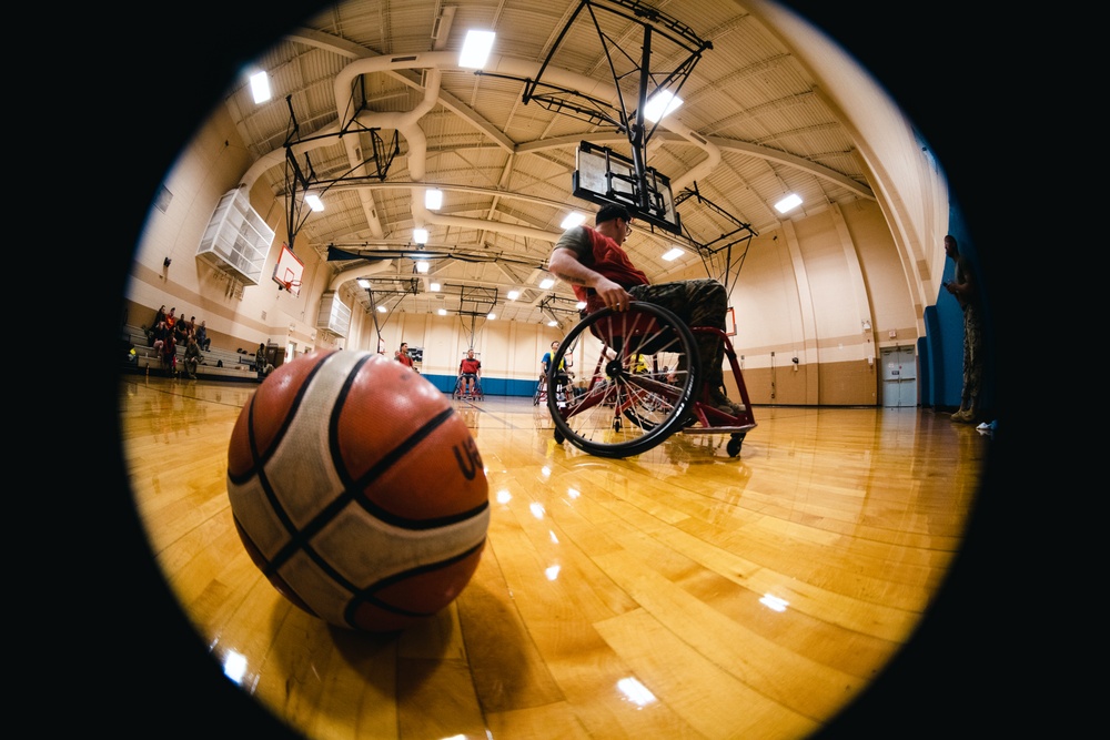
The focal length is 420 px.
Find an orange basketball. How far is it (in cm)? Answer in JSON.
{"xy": [359, 490], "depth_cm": 34.7}
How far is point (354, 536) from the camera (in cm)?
34.1
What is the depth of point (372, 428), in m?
0.355
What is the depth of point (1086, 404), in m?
0.368
